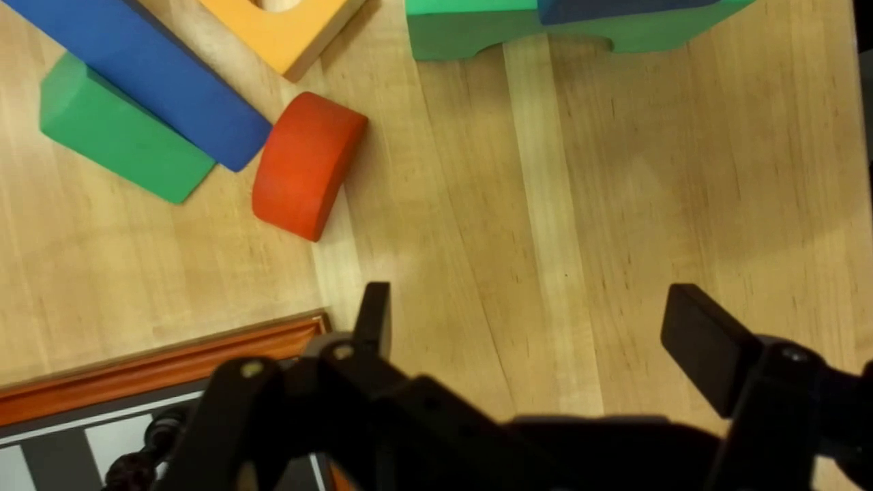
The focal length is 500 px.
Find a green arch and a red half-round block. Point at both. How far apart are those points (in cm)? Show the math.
Green arch: pixel (470, 34), depth: about 24.2 cm
Red half-round block: pixel (306, 164), depth: about 25.7 cm
Difference in the image plane: about 10.3 cm
Depth difference = 25.7 - 24.2 = 1.5 cm
Straight-line distance = sqrt(difference in the image plane^2 + depth difference^2) = sqrt(10.3^2 + 1.5^2) = 10.4 cm
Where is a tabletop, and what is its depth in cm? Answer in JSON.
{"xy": [477, 239], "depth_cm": 30.1}
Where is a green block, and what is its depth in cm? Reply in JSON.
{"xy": [123, 130], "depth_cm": 25.6}
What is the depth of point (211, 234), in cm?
30.3
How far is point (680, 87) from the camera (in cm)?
29.1
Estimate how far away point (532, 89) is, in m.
0.292
